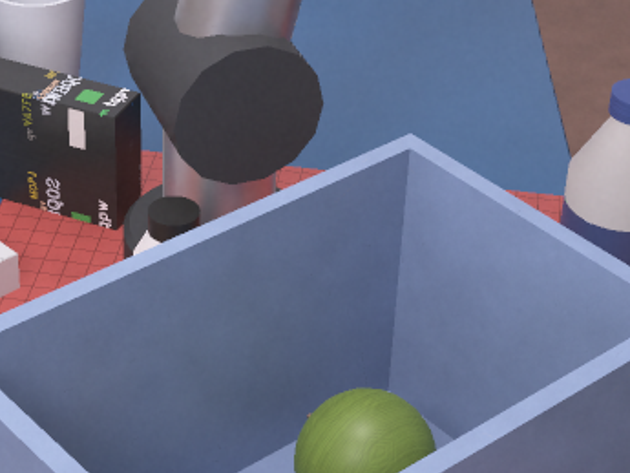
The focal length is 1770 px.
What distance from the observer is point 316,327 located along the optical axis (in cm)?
95.7

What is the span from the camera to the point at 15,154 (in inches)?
45.49

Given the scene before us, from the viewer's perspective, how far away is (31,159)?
1152 millimetres

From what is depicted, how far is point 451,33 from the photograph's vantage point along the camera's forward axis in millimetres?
1401

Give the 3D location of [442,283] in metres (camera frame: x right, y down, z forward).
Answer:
(0.069, 0.026, 0.959)

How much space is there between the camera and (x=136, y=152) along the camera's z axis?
115.3cm

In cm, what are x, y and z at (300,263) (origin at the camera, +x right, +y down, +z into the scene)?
(-0.8, 1.4, 92.1)

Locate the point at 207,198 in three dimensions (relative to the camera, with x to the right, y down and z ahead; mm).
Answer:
(-65, -23, 1059)

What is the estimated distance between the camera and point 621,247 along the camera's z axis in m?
1.003

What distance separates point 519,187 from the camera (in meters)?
1.224

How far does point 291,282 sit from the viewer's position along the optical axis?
92.3 cm

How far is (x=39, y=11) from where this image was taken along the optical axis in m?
1.177
